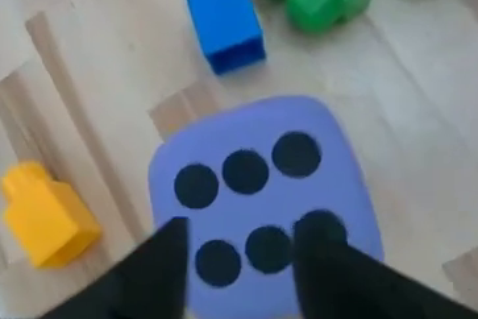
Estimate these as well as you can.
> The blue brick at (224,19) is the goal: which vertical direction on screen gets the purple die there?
Up.
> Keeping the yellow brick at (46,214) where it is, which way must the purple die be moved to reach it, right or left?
Left.
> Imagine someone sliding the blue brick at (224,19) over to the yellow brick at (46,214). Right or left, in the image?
Left.
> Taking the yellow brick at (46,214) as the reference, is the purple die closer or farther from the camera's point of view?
Closer.
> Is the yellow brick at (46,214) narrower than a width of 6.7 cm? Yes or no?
Yes.
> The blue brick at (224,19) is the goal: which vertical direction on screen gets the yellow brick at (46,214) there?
Up.
